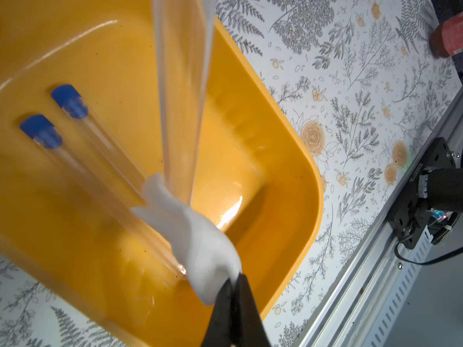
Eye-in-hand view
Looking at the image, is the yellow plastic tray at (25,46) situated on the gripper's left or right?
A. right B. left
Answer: B. left
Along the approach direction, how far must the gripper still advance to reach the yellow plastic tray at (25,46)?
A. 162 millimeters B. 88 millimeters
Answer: B. 88 millimeters
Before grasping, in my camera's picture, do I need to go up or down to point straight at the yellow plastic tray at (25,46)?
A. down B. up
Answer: B. up
